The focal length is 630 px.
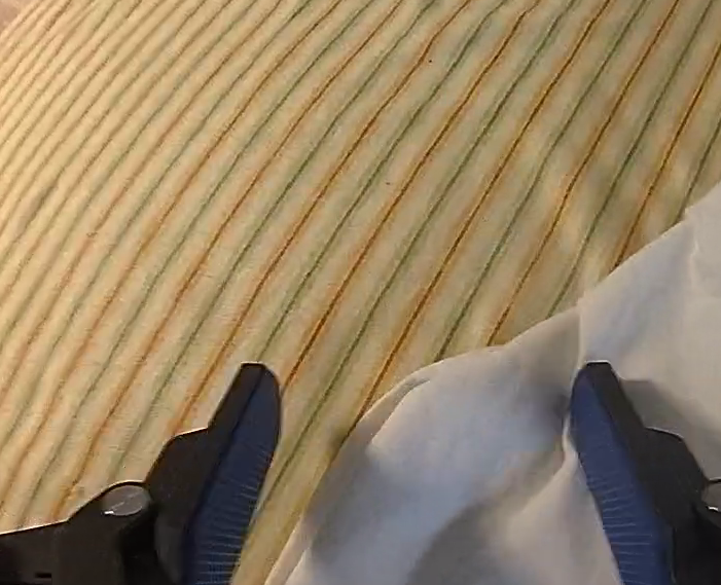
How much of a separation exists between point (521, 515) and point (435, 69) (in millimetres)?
110

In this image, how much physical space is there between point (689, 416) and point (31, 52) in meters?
0.227

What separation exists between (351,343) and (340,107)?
0.061 metres

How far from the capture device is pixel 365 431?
12.1 cm

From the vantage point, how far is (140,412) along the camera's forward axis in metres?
0.140

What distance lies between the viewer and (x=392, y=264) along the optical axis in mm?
140

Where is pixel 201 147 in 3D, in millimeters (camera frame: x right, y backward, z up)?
(-43, -161, 37)

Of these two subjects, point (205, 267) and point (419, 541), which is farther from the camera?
point (205, 267)

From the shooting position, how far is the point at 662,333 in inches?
4.46

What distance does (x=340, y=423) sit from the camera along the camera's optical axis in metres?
0.130

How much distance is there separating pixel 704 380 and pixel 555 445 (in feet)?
0.103

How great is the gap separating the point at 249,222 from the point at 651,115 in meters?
0.102

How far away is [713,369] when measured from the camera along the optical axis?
0.107 meters

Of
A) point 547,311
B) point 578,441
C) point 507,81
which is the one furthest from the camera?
point 507,81

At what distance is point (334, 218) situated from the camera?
0.479ft

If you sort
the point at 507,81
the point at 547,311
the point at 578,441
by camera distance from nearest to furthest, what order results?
the point at 578,441 → the point at 547,311 → the point at 507,81

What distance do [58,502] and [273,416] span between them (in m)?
0.067

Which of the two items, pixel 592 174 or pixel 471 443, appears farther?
pixel 592 174

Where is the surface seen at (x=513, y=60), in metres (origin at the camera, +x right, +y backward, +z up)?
(0.039, -0.151, 0.059)

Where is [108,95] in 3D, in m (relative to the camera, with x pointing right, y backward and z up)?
(-0.078, -0.176, 0.058)

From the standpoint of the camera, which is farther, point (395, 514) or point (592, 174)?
point (592, 174)

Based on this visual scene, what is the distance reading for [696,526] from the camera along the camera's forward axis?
69mm

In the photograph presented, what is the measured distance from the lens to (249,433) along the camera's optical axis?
105mm
